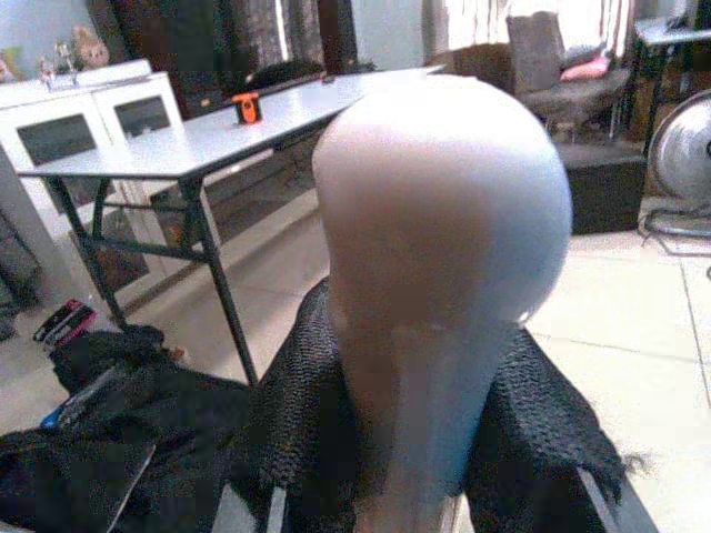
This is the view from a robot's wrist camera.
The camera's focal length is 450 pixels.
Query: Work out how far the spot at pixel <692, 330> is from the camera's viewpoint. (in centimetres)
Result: 125.2 centimeters
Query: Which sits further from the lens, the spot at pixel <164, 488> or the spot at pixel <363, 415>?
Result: The spot at pixel <164, 488>
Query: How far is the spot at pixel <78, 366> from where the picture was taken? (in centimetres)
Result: 109.2 centimeters
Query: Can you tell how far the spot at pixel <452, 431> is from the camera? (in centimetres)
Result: 6.1 centimeters
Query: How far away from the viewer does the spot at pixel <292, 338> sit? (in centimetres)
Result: 7.4 centimeters
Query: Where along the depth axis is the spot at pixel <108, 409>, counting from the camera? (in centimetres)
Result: 99.7 centimeters
